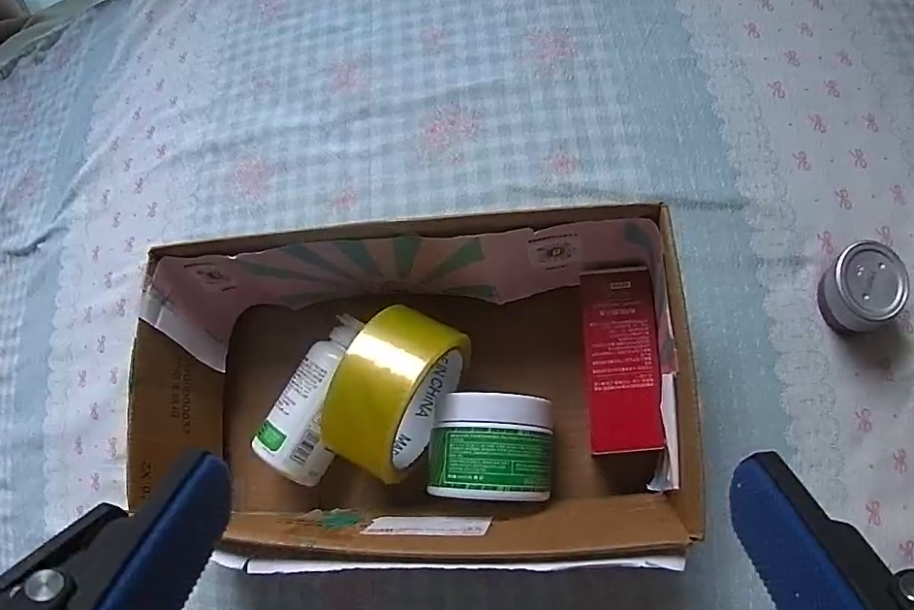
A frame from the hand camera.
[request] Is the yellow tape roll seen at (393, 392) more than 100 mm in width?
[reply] Nope.
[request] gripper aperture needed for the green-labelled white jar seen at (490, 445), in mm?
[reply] 66 mm.
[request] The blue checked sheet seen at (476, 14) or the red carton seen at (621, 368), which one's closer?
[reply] The red carton.
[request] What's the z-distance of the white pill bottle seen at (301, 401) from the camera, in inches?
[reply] 13.6 in.
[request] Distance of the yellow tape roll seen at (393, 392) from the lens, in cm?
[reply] 29.3 cm.
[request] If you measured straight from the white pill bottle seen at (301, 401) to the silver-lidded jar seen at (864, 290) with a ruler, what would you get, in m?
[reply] 0.348 m.
